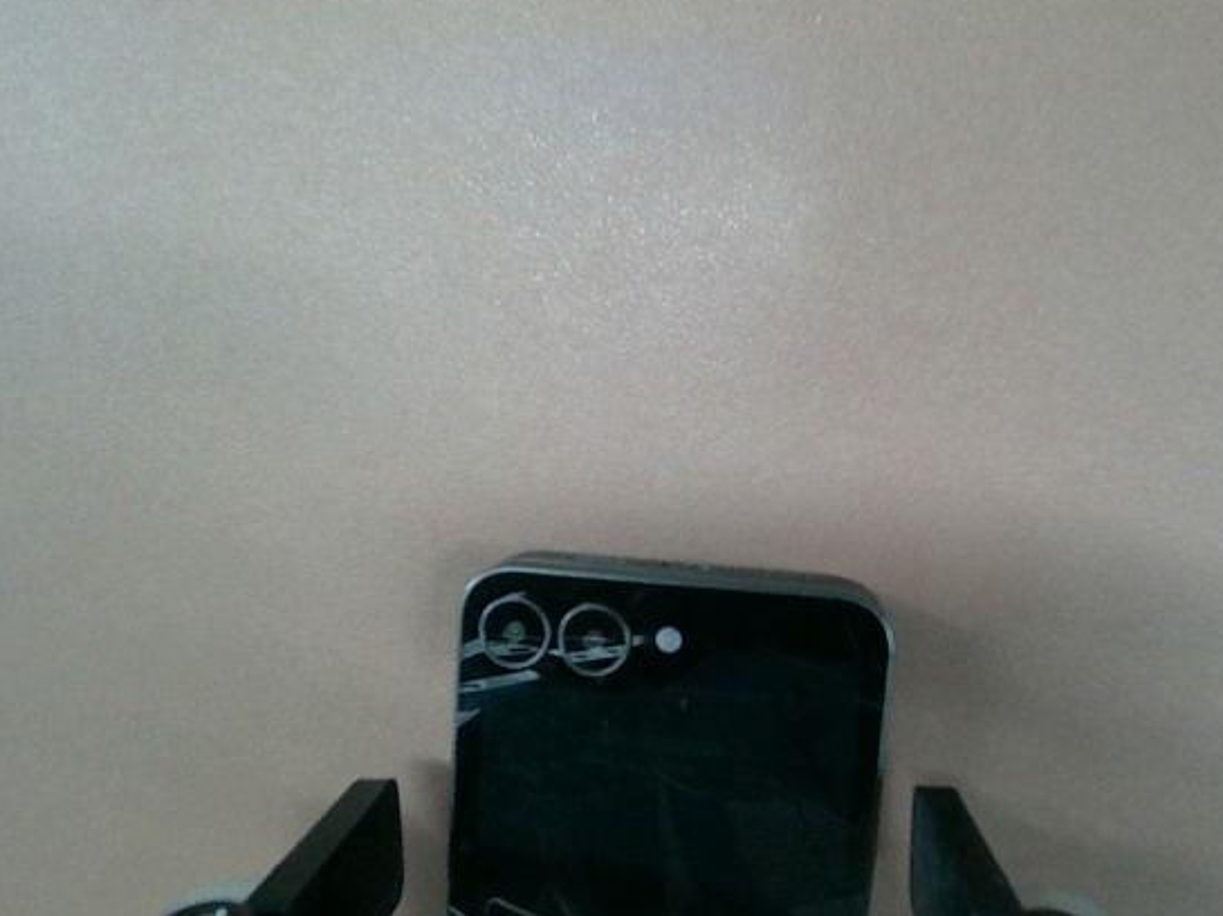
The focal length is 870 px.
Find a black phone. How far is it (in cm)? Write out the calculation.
Position in the image: (667, 755)
Edges: (454, 786), (878, 806)
Span in pixels = √((878 - 454)² + (806 - 786)²) = 424 px
True span ≈ 7.1 cm
Distance = focal length × true span / span in pixels = 870 × 7.1 / 424 = 14.6 cm
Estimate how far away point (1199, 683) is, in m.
0.153
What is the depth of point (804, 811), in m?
0.143
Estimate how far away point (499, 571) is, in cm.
14.4
